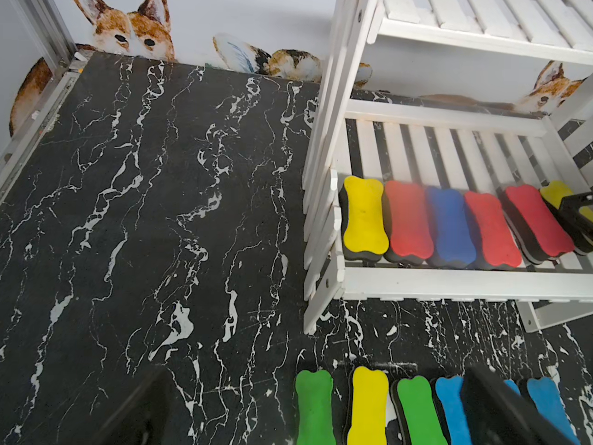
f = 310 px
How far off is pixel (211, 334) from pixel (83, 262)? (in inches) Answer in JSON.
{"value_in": 6.6}
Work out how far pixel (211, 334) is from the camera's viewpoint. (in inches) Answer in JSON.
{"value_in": 13.8}
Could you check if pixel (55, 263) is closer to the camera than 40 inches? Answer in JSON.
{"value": true}
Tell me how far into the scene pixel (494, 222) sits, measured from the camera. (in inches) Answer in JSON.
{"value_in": 10.3}
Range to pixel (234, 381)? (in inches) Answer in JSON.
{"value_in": 13.0}
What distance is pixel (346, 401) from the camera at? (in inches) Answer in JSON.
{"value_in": 13.0}
